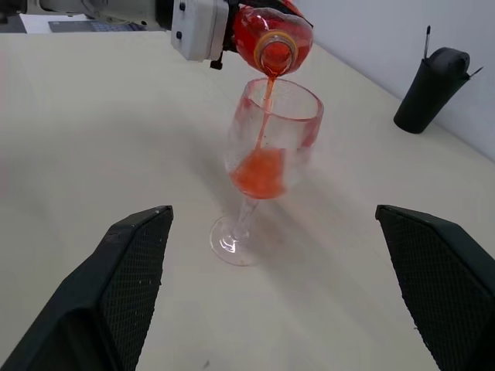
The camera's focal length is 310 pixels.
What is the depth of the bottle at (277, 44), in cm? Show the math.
Actual span ~ 5.8 cm
Edge pixels: (233, 33), (307, 53)
Apparent span = sqrt((307 - 233)**2 + (53 - 33)**2) = 77 px
Distance = focal length * actual span / apparent span = 310 * 5.8 / 77 = 23.4 cm
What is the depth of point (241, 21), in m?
0.221
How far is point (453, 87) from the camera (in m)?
0.499
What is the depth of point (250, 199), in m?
0.290
